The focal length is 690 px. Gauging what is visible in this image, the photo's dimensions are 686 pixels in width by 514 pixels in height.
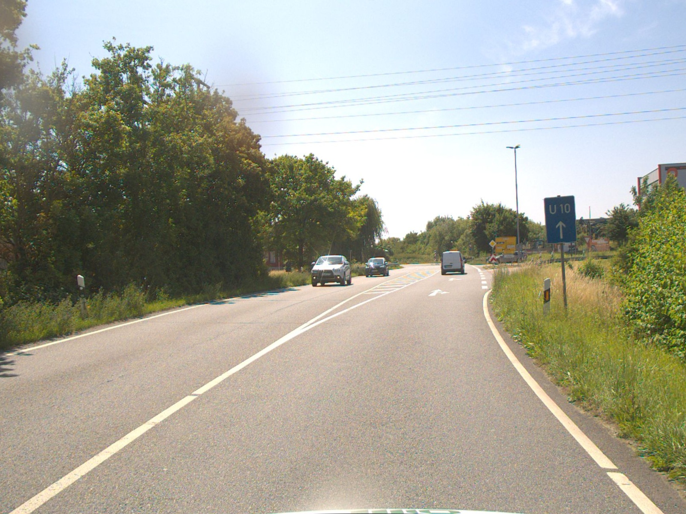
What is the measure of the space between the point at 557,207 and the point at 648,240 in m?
1.93

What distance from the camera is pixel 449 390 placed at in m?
7.85

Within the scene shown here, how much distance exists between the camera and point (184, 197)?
2588 cm

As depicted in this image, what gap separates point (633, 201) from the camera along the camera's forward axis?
6600 centimetres

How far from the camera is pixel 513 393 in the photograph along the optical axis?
754 cm

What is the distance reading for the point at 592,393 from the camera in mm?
7087

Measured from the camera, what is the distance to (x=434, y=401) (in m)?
7.21

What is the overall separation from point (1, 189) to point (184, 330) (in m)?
5.31

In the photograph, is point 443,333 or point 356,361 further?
point 443,333

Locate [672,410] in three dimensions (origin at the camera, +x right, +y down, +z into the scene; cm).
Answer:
(273, 122, 566)

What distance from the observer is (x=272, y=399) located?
23.8ft

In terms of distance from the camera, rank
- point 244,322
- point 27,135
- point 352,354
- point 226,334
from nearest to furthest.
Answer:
1. point 352,354
2. point 226,334
3. point 244,322
4. point 27,135

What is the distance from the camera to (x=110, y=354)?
34.2ft

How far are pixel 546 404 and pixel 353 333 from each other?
6470mm

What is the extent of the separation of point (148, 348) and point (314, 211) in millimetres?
56548

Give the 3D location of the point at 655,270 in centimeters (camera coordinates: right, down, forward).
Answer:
(560, 22, 1220)

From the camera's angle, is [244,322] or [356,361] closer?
[356,361]

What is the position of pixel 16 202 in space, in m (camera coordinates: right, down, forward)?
(-7.68, -1.23, 16.57)

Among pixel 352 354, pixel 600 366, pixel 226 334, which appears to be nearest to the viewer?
pixel 600 366

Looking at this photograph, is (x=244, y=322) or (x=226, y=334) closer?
(x=226, y=334)

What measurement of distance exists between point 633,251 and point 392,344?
670 cm

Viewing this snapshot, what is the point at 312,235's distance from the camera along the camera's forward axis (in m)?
72.9

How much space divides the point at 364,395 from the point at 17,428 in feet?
11.0
